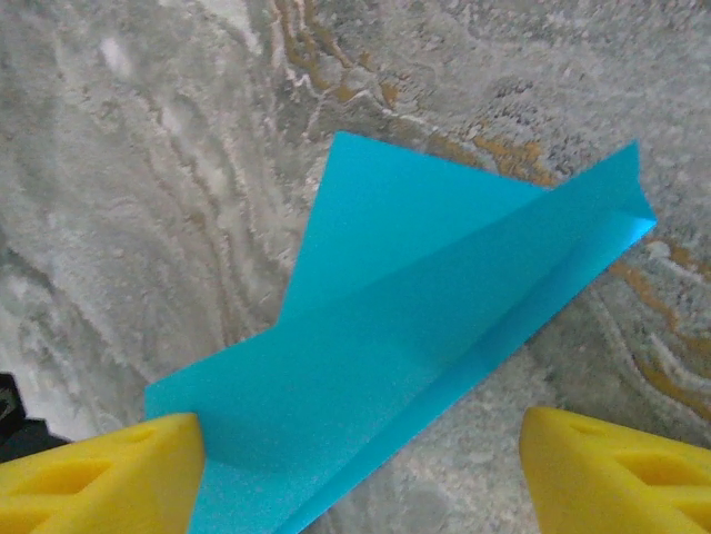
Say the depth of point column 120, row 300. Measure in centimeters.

~20.9cm.

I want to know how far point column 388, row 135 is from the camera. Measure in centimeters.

~11.4cm.

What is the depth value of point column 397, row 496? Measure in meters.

~0.119m.

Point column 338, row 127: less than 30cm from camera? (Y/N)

Y.

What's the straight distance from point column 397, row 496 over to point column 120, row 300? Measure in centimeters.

~16.2cm.

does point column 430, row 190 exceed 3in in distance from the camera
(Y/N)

Y.

